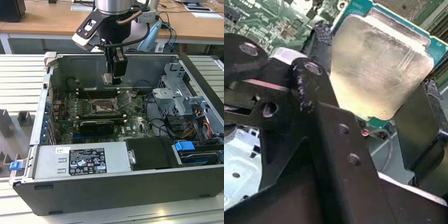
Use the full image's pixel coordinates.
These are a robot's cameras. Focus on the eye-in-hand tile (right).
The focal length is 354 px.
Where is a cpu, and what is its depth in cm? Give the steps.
Location: (381, 70)
Endpoints: (333, 38), (415, 87)
Span in pixels = sqrt((415 - 333)^2 + (87 - 38)^2) = 96 px
Real span ≈ 4.1 cm
Distance from the camera = focal length * real span / span in pixels = 354 * 4.1 / 96 = 15.1 cm
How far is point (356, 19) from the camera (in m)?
0.133
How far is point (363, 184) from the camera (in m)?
0.072
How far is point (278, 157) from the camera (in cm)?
10.1
